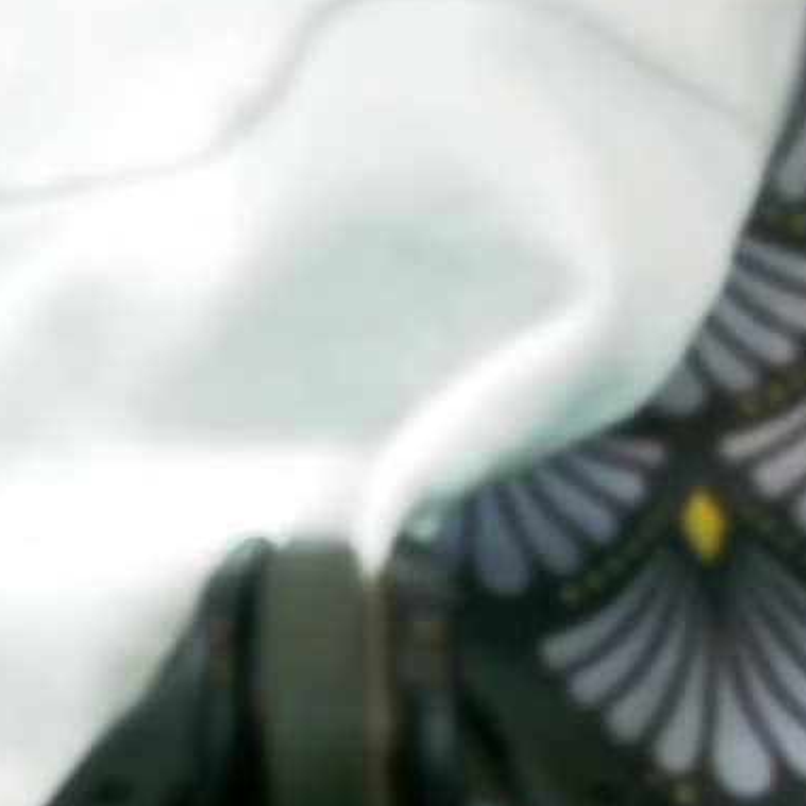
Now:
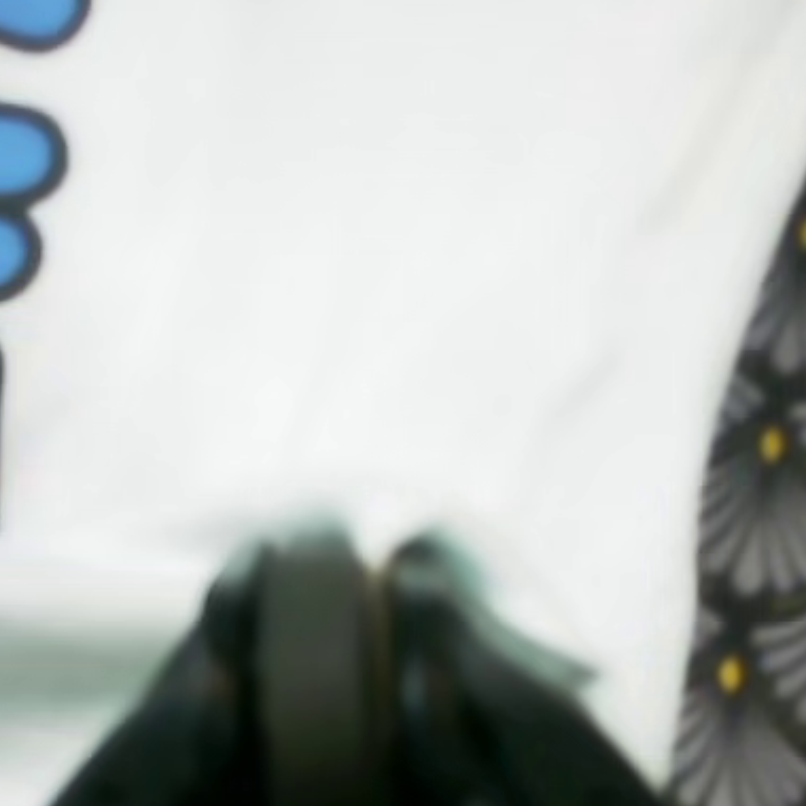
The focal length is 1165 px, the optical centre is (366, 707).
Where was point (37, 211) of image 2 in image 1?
out of view
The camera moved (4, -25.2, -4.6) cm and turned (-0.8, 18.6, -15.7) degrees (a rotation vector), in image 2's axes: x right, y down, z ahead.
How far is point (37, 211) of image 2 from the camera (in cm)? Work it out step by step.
In image 1: out of view, so can't triangulate
Estimated depth ≈ 18.4 cm
